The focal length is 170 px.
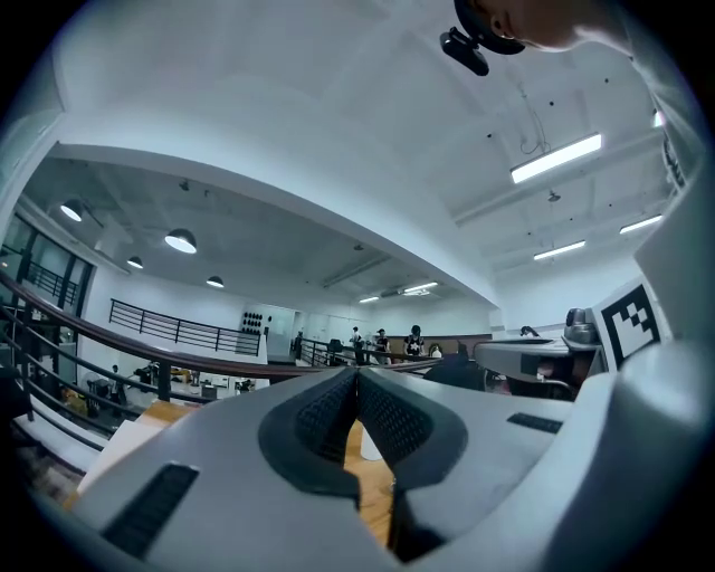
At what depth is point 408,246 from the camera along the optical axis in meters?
1.742

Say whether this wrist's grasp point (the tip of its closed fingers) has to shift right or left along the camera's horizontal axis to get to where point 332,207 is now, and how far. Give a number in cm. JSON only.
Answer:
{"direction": "left", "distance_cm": 20.1}

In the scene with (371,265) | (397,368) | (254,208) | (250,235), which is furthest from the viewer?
(371,265)

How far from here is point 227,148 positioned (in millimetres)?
840

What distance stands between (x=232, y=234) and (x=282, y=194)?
3.692m

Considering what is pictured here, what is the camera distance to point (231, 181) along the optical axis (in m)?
0.921

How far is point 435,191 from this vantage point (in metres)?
2.506

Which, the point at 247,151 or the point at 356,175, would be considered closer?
the point at 247,151

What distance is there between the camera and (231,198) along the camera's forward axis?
2.534m

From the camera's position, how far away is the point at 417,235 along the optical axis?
6.308 ft

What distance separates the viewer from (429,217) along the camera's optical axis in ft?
7.403

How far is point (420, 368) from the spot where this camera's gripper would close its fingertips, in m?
1.734

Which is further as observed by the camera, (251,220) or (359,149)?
(251,220)

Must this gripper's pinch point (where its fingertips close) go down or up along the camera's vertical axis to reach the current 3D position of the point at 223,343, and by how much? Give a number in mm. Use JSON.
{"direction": "down", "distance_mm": 2015}

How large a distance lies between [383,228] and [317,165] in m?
0.830

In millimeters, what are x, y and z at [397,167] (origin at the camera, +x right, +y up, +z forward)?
(560, 1636, 2026)

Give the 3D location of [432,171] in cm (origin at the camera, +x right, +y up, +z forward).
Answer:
(116.8, 174.4, 217.3)

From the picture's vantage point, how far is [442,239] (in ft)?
7.750

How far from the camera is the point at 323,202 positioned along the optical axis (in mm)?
1227

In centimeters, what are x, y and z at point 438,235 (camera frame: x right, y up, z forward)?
(121.1, 74.0, 230.3)

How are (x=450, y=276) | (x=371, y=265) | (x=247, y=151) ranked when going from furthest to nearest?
(x=371, y=265) > (x=450, y=276) > (x=247, y=151)

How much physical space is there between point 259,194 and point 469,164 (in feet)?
9.159

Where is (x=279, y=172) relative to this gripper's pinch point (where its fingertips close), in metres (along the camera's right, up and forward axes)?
(-0.579, 0.893, 0.949)

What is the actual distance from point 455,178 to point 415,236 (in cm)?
146.4

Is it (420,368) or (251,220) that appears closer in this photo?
(420,368)

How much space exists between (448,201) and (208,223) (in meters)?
5.237

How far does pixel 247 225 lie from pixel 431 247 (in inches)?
149.41
